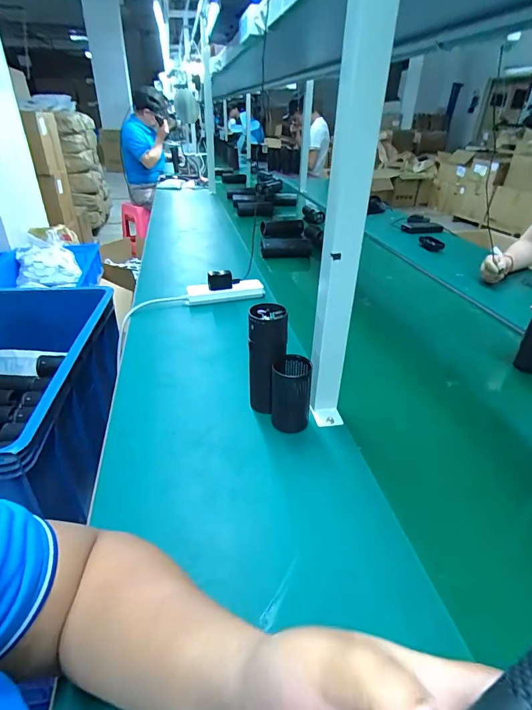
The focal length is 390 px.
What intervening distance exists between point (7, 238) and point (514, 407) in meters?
2.136

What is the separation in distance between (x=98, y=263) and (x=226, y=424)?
1631mm

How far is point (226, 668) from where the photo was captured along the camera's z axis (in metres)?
0.185

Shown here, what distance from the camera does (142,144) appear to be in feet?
8.159

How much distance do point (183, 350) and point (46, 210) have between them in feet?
6.746

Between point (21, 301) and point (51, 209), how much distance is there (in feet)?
5.236

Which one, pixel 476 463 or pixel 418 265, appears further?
pixel 418 265

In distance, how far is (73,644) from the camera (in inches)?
11.00

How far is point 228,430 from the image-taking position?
1.885ft

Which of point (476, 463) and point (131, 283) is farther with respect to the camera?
point (131, 283)

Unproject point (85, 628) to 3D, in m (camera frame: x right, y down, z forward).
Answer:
(-0.128, 0.194, 0.275)

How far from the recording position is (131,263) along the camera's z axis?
8.001 ft

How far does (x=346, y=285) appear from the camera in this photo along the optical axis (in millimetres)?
499

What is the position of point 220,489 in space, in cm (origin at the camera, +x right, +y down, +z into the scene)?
(-5.8, 16.9, 48.9)

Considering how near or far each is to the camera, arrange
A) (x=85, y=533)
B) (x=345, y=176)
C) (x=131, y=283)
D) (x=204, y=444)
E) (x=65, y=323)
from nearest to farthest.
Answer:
(x=85, y=533), (x=345, y=176), (x=204, y=444), (x=65, y=323), (x=131, y=283)

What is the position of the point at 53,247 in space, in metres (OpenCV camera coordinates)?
(-0.986, -0.498, 1.803)

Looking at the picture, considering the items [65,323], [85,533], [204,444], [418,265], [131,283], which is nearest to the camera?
[85,533]

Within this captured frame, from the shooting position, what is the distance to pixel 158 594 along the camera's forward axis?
0.255m

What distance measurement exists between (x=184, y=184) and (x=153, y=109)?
1.964 feet

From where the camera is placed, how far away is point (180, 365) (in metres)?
0.713

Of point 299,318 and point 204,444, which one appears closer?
point 204,444

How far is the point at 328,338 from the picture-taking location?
0.552 m

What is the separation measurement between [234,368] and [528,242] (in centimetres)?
108.9
